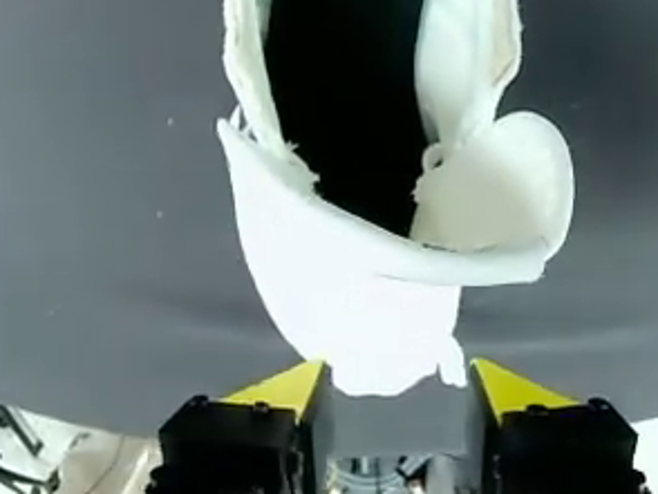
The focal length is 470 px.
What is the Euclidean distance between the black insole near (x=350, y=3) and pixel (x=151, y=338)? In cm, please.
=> 23.2 cm
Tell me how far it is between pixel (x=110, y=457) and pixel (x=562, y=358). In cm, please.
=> 135.8 cm
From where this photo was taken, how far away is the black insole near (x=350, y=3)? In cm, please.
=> 15.8 cm
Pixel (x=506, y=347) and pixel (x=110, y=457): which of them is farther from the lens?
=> Pixel (x=110, y=457)
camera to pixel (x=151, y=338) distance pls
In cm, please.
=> 28.8 cm
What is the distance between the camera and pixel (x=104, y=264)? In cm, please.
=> 26.4 cm
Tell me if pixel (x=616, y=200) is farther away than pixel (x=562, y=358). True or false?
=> False
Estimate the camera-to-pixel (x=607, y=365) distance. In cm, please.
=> 27.8 cm
